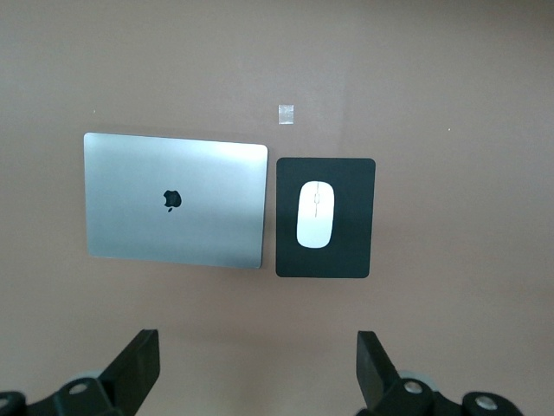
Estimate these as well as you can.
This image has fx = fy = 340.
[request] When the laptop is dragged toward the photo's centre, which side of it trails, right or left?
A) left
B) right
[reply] A
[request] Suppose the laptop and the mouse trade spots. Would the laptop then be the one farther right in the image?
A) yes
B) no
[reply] A
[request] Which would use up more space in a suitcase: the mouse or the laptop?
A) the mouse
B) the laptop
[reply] B
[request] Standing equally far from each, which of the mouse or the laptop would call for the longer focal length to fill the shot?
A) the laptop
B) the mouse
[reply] B
